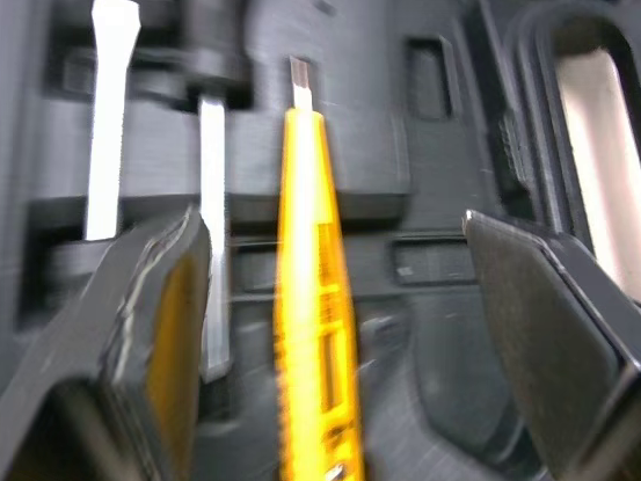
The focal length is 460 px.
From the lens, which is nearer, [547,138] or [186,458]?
[186,458]

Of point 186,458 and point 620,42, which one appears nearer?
point 186,458

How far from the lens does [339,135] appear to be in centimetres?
13.0

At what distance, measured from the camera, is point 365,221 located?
0.129m

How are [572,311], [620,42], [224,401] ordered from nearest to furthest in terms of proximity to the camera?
[572,311], [224,401], [620,42]

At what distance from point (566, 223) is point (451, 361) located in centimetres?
5.6

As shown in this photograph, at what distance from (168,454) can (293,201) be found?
67mm

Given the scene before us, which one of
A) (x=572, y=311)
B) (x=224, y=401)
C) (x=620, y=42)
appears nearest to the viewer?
(x=572, y=311)

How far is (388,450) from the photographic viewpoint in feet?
0.365

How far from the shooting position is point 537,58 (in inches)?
6.03

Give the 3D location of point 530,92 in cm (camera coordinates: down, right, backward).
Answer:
(-4.8, 6.8, -14.7)

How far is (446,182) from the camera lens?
0.440 ft

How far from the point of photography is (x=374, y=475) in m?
0.109

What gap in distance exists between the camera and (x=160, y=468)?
2.46 inches

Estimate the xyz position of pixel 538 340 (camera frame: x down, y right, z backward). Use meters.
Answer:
(0.016, 0.035, -0.074)

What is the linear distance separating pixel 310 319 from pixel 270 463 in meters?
0.034

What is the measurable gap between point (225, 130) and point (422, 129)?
5.9cm

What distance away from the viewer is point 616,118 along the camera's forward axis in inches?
6.01

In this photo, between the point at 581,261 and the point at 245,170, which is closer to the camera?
the point at 581,261

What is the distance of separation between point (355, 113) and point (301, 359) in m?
0.073

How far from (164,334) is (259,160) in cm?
7.1

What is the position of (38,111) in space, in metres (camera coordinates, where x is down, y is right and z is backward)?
(-0.035, -0.077, -0.120)

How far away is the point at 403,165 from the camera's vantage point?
132mm
